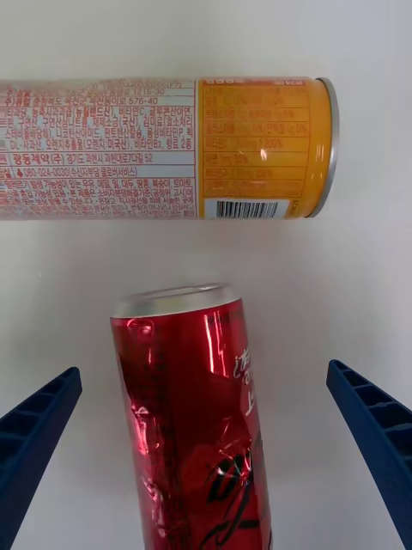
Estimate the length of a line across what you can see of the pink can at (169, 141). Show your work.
True size ≈ 4.7 cm
Edges: (169, 80), (169, 217)
Size in the image = 217 - 80 = 137 px
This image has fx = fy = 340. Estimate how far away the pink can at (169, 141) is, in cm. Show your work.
Distance = focal length * true size / size in the image = 340 * 4.7 / 137 = 11.7 cm
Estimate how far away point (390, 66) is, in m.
0.159
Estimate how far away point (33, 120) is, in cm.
10.7
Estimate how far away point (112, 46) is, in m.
0.159
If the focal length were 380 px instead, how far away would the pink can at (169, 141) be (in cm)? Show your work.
Distance = focal length * true size / size in the image = 380 * 4.7 / 137 = 13.0 cm
